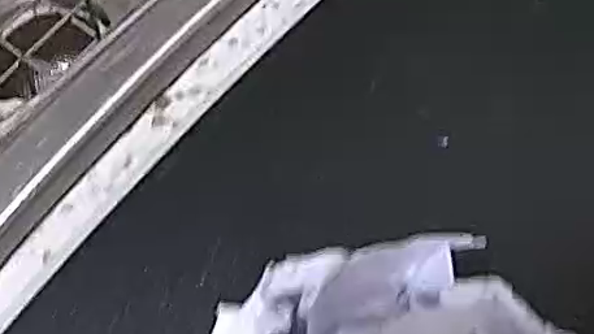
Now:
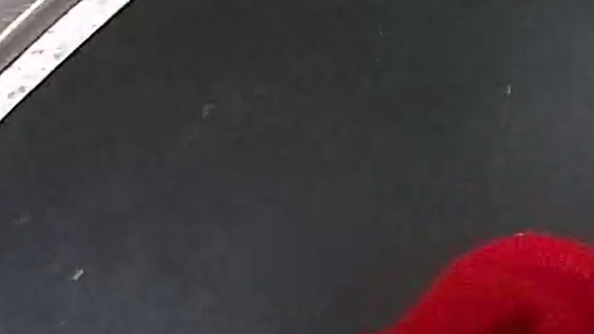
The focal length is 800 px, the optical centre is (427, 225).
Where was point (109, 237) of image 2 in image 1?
[465, 111]
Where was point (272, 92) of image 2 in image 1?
out of view
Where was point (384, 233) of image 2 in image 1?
out of view
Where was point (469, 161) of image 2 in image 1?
out of view
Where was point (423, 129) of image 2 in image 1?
out of view
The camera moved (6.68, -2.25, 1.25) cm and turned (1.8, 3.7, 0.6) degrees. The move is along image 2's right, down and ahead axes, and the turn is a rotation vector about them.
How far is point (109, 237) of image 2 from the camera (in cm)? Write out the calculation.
Match in image 1: (465, 111)
Lens distortion: too large to triangulate
Depth ≈ 16.6 cm
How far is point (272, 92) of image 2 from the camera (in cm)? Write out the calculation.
Match in image 1: out of view, so can't triangulate
Depth ≈ 19.0 cm
